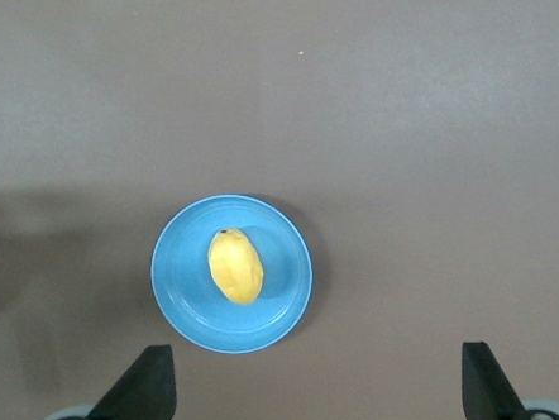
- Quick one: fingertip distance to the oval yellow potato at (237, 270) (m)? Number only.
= 0.402
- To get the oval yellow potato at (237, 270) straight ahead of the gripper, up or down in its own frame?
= down
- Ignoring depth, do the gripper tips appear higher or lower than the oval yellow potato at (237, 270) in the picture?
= lower
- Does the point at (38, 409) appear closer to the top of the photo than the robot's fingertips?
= no
